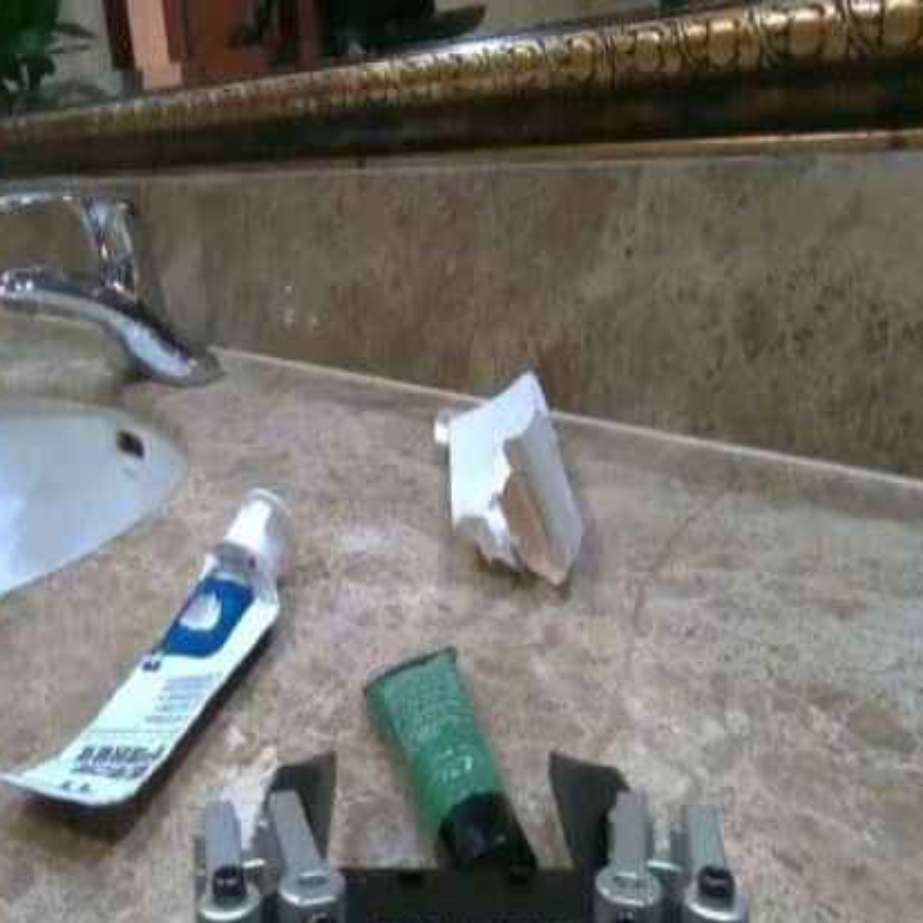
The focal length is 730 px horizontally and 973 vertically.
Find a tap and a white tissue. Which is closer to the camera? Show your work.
Tap: at (117, 300), depth ≈ 61.6 cm
White tissue: at (515, 501), depth ≈ 31.5 cm
Compare the depths: 31.5 < 61.6
Answer: white tissue
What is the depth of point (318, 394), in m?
0.579
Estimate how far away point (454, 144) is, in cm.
50.1
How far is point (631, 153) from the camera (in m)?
0.428
